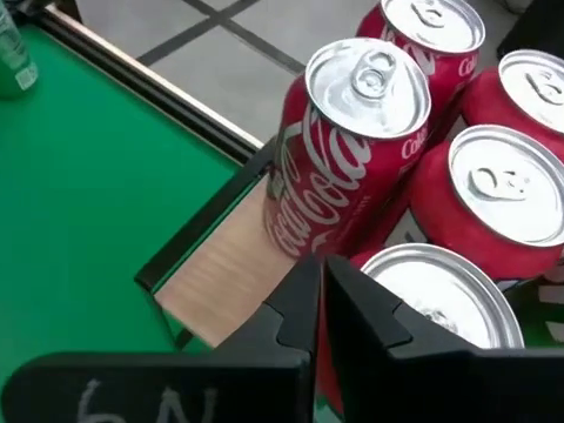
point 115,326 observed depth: 345 millimetres
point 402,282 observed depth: 111 millimetres
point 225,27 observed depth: 1831 millimetres
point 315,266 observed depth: 95 millimetres
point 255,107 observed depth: 1608 millimetres
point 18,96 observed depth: 443 millimetres
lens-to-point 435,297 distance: 111 millimetres
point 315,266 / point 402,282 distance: 32 millimetres
